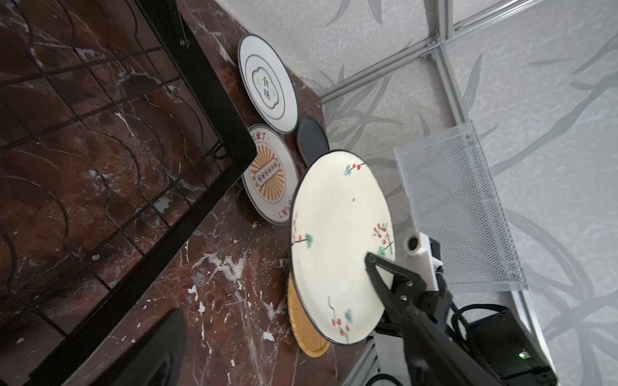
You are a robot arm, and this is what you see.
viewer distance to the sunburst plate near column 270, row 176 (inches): 18.3
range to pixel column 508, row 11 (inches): 25.2
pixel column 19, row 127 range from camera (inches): 7.2
